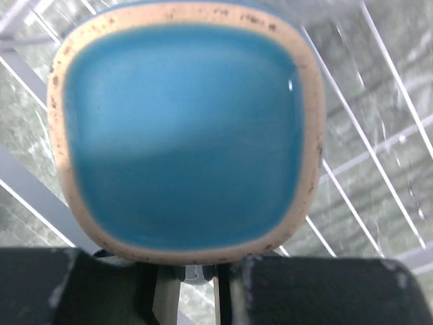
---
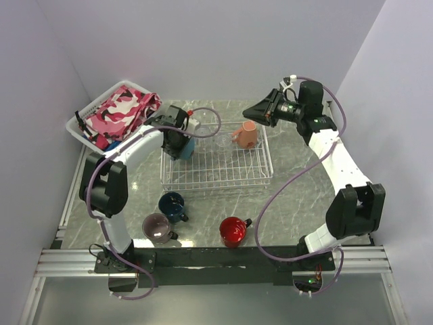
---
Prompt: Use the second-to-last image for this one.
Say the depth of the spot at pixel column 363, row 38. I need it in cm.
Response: 17.9 cm

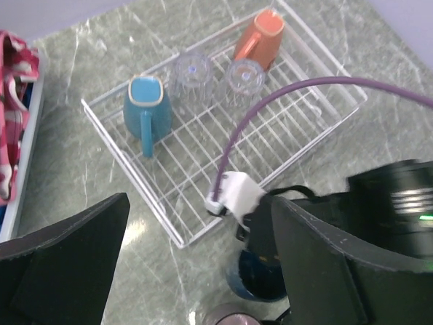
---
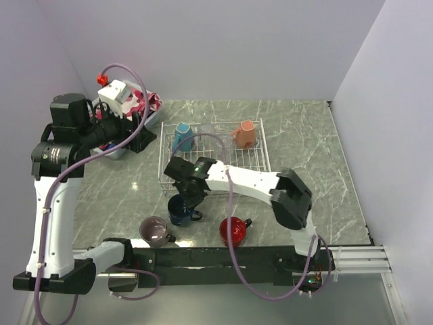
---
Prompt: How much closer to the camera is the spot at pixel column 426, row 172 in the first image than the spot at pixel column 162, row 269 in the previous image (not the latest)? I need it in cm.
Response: 27.0 cm

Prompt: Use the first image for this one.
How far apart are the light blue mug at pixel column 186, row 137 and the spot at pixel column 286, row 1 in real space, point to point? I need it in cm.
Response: 16.0 cm

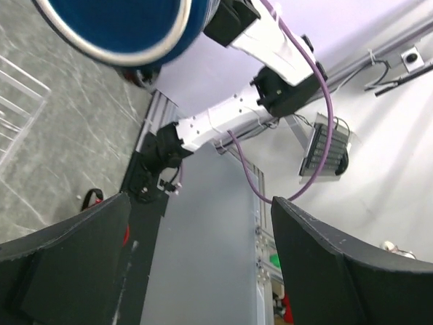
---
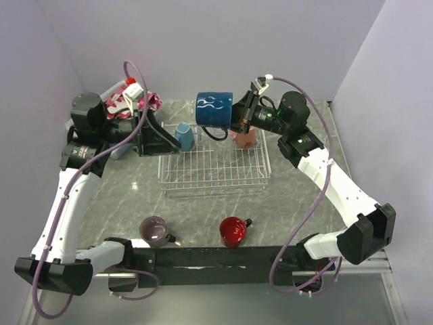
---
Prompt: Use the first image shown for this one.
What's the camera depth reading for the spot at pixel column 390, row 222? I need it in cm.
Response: 23.6 cm

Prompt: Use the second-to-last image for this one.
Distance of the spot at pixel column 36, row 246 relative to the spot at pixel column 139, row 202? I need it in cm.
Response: 59.2 cm

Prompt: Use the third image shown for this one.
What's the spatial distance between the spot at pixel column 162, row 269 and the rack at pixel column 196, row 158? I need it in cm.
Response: 21.0 cm

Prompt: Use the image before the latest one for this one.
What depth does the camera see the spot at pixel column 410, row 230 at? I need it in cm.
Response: 157.9 cm

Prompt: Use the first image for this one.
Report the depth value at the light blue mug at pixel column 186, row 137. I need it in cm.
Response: 5.2 cm

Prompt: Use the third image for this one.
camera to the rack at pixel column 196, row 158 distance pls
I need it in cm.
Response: 55.3 cm

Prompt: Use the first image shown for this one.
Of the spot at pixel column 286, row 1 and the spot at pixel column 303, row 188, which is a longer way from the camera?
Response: The spot at pixel column 286, row 1

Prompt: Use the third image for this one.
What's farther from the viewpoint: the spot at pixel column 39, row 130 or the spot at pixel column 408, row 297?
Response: The spot at pixel column 39, row 130

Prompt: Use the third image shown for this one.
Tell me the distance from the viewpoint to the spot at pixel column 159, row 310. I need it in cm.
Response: 46.4 cm

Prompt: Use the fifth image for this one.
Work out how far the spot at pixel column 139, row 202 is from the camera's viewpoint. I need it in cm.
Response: 65.2 cm

